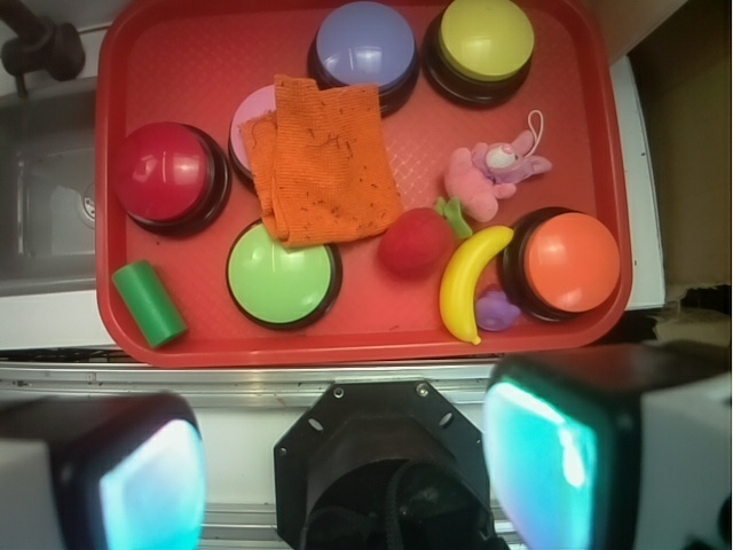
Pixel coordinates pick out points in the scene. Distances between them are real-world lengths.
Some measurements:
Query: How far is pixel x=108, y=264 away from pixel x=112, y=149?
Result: Approx. 3.5 inches.
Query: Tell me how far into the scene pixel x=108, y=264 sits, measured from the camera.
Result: Approx. 10.9 inches.
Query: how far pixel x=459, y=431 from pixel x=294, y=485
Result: Approx. 4.9 inches.
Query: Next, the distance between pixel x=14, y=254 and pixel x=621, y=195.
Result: Approx. 19.3 inches.
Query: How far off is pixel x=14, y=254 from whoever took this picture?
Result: Approx. 11.4 inches.
